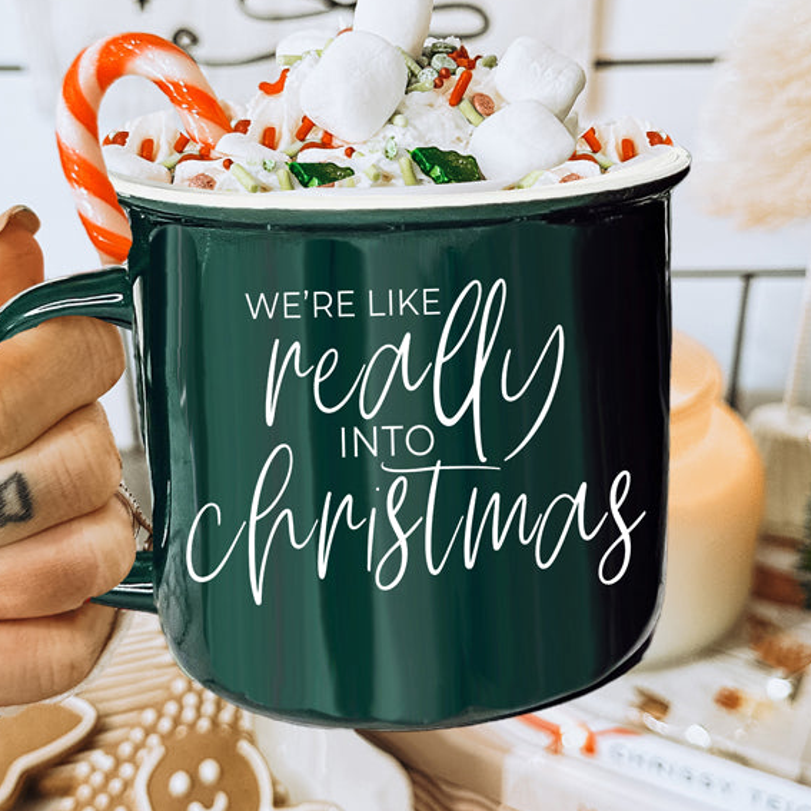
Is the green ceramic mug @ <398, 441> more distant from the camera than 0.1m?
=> yes
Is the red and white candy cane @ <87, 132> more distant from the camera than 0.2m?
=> yes
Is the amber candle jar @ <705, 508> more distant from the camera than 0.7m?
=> no
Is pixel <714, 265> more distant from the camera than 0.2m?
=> yes
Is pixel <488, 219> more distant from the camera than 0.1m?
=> yes
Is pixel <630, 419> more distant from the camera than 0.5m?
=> no
